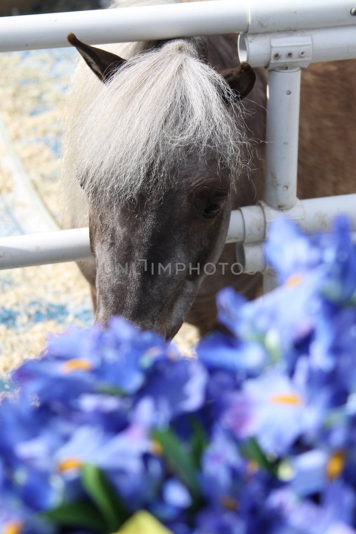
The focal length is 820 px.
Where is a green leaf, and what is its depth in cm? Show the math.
Position in the image: (178, 460)
Edge pixels: (161, 431), (198, 496)
Apparent size = sqrt((198 - 161)**2 + (496 - 431)**2) = 75 px
Physical size ~ 5.9 cm
Distance from the camera = focal length * physical size / apparent size = 820 * 5.9 / 75 = 64.5 cm
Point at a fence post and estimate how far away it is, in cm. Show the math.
Position in the image: (282, 143)
Edge pixels: (271, 289), (276, 58)
Apparent size = sqrt((276 - 271)**2 + (289 - 58)**2) = 231 px
Physical size ~ 36.4 cm
Distance from the camera = focal length * physical size / apparent size = 820 * 36.4 / 231 = 129.2 cm
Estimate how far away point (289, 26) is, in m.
1.20
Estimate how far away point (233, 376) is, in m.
0.68
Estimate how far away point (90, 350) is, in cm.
68.1
